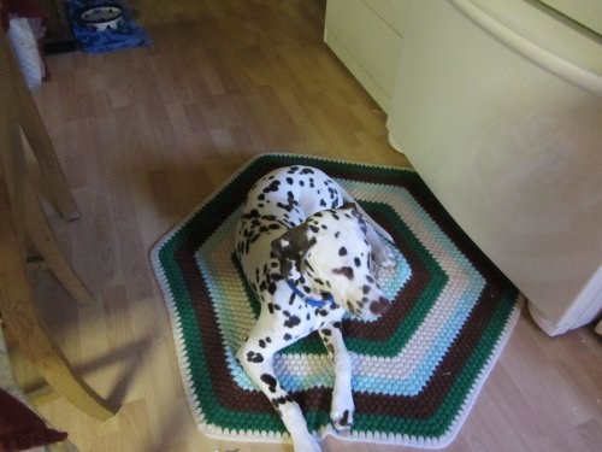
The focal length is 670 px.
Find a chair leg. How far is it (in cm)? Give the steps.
Position in the image: (42, 147)
Opposite edges: (9, 57), (71, 219)
Apparent size = √((71 − 9)² + (219 − 57)²) = 173 px
Real size ≈ 42.7 cm
Depth = focal length × real size ÷ apparent size = 670 × 42.7 ÷ 173 = 165.4 cm
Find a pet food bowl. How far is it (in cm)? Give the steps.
Position in the image: (102, 17)
Opposite edges: (82, 19), (122, 15)
Apparent size = √((122 − 82)² + (19 − 15)²) = 40 px
Real size ≈ 16.3 cm
Depth = focal length × real size ÷ apparent size = 670 × 16.3 ÷ 40 = 273.0 cm
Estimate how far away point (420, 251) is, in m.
1.825
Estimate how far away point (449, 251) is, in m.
1.833
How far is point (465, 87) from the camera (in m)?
1.644
